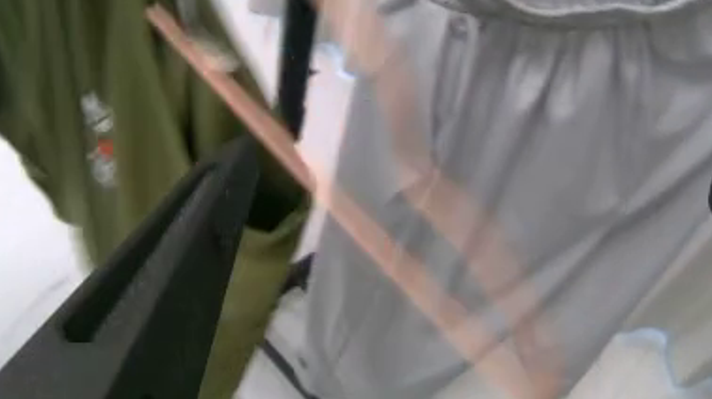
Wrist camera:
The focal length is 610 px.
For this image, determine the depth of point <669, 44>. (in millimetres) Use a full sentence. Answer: Looking through the camera, point <669, 44> is about 453 millimetres away.
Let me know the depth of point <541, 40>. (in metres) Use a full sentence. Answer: Seen from the camera, point <541, 40> lies at a depth of 0.446 metres.
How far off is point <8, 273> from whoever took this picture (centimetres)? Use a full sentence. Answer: From the lens, point <8, 273> is about 122.7 centimetres away.
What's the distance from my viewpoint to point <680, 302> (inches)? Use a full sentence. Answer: The camera is separated from point <680, 302> by 47.5 inches.
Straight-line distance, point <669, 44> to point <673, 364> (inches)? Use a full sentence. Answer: Measured in 3D, the distance from point <669, 44> to point <673, 364> is 41.6 inches.
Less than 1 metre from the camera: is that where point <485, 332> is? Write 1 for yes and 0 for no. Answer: 1
